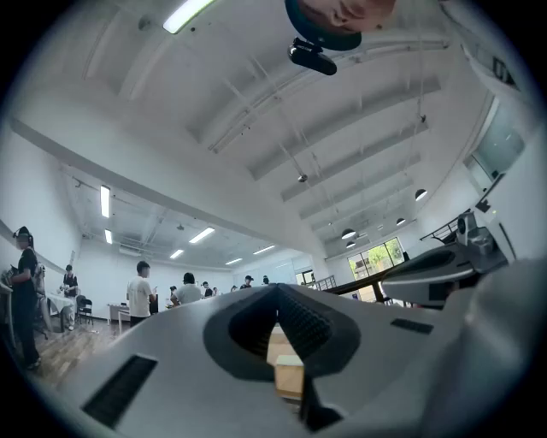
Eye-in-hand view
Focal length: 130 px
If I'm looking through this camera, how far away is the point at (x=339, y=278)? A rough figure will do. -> 5.82 m
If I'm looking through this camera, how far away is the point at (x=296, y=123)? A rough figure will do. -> 2.11 m
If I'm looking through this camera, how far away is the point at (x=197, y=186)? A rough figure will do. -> 1.57 m
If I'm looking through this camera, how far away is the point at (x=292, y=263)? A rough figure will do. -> 5.78 m
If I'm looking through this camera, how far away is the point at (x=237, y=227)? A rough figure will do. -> 2.09 m
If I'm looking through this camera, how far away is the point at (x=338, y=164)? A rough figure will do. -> 3.29 m
